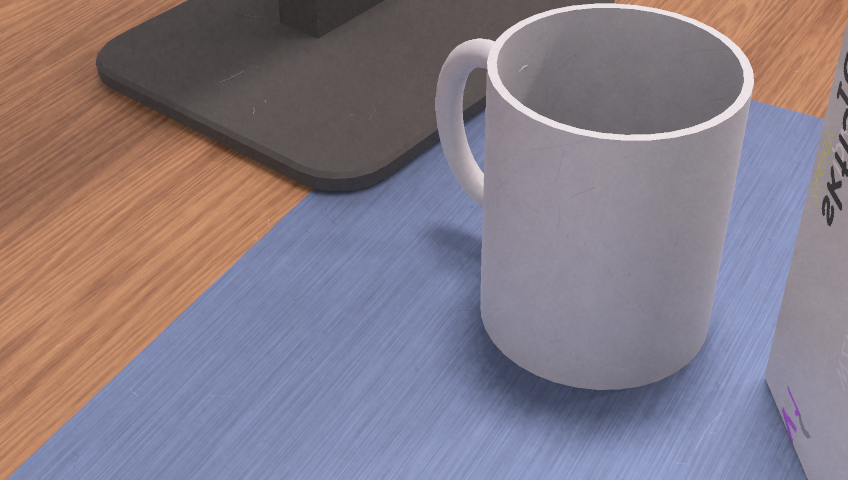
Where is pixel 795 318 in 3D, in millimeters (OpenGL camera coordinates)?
(117, -25, -389)

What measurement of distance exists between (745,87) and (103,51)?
322 millimetres

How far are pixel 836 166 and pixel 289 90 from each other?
0.27 metres

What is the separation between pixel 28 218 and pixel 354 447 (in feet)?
0.60

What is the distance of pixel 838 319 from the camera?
1.162 feet

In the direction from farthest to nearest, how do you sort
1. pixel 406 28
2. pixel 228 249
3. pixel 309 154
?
pixel 406 28
pixel 309 154
pixel 228 249

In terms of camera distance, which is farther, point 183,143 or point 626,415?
point 183,143

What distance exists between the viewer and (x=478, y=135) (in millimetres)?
538

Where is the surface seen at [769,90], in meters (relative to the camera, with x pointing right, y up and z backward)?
(0.158, 0.068, -0.566)

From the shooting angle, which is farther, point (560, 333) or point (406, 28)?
point (406, 28)

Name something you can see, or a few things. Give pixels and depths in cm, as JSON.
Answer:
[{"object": "mug", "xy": [598, 204], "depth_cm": 37.0}]

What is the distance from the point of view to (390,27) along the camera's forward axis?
593mm

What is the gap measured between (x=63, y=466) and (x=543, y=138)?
7.24 inches

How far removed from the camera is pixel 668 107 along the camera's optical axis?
0.43 meters

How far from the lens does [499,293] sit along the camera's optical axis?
41.9cm

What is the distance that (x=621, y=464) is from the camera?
39.2 cm

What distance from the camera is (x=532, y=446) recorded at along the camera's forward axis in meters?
0.40

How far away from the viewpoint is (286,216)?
19.46 inches
